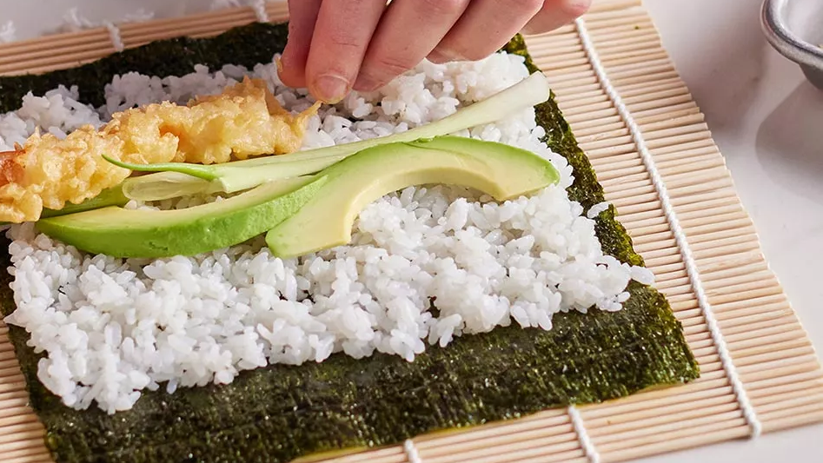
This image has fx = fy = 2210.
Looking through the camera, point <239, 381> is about 62.8 centimeters away.
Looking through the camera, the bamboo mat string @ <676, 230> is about 66.8 centimeters away.
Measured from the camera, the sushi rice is 65.0 centimeters away.
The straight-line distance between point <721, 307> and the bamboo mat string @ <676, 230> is 3.0 centimeters.
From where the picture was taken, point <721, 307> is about 64.9 centimeters away.
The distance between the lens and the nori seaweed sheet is 62.6 centimeters.
